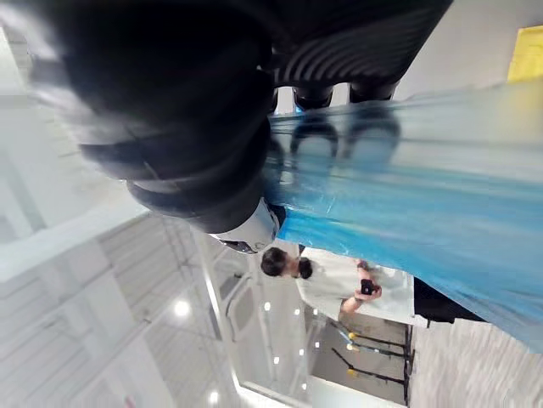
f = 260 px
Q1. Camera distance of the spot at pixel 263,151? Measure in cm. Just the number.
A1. 7.6

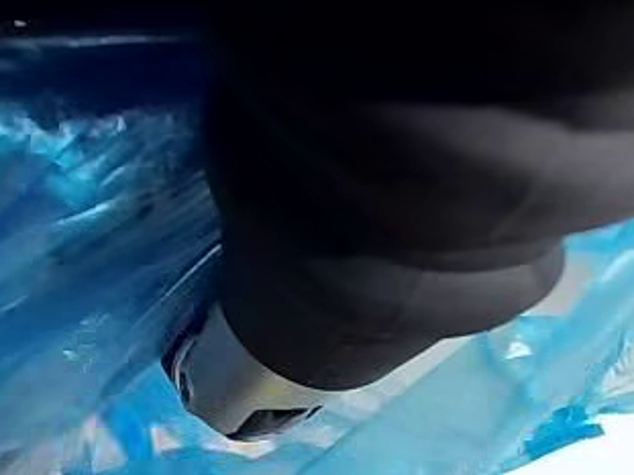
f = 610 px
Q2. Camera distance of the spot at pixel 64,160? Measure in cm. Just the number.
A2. 8.2

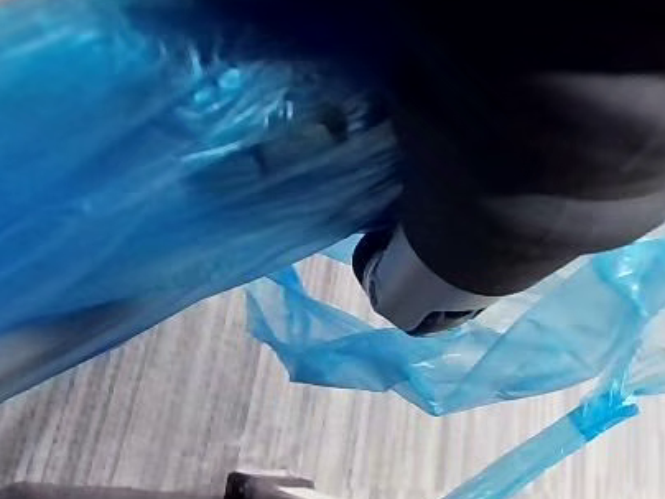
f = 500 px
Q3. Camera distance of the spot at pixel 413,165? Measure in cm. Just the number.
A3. 7.6

